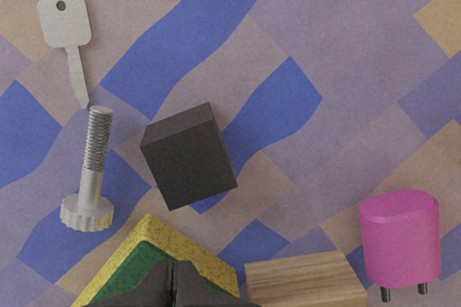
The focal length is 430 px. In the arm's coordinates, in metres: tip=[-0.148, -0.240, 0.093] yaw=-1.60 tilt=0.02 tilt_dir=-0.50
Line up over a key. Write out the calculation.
Key: pixel (69, 36)
Where the gripper would land: (174, 268)
Offset right in the picture ≈ -0.041 m
Offset up in the picture ≈ 0.097 m
Picture right, in the arm's axes = (cos(yaw), sin(yaw)) = (cos(-1.60), sin(-1.60)) = (-0.029, -1.000)
Picture up, in the arm's axes = (-sin(yaw), cos(yaw)) = (1.000, -0.029)
Move = offset right × picture right + offset up × picture up = -0.041 × (-0.029, -1.000) + 0.097 × (1.000, -0.029) = (0.098, 0.038) m
New position = tip + move = (-0.148, -0.240) + (0.098, 0.038) = (-0.050, -0.202) m
Length of the move = √(0.098² + 0.038²) = 0.105 m
Lined up before the move (within 0.02 m)? 0.105 ≥ 0.02, so no
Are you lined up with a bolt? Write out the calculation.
Bolt: pixel (89, 200)
Where the gripper would land: (174, 268)
Offset right in the picture ≈ -0.038 m
Offset up in the picture ≈ 0.027 m
Picture right, in the arm's axes = (cos(yaw), sin(yaw)) = (cos(-1.60), sin(-1.60)) = (-0.029, -1.000)
Picture up, in the arm's axes = (-sin(yaw), cos(yaw)) = (1.000, -0.029)
Move = offset right × picture right + offset up × picture up = -0.038 × (-0.029, -1.000) + 0.027 × (1.000, -0.029) = (0.028, 0.037) m
New position = tip + move = (-0.148, -0.240) + (0.028, 0.037) = (-0.120, -0.203) m
Length of the move = √(0.028² + 0.037²) = 0.046 m
Lined up (within 0.02 m)? 0.046 ≥ 0.02, so no
